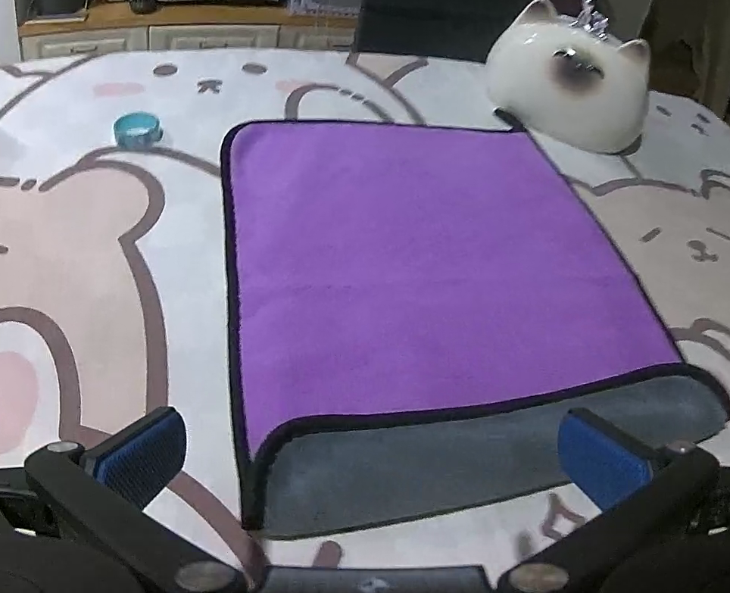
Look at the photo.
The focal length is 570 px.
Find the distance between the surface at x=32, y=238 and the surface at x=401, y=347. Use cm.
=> Approx. 25.1 centimetres.
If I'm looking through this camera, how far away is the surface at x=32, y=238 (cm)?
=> Approx. 32.8 centimetres.
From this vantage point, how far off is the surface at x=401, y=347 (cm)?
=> Approx. 32.0 centimetres.
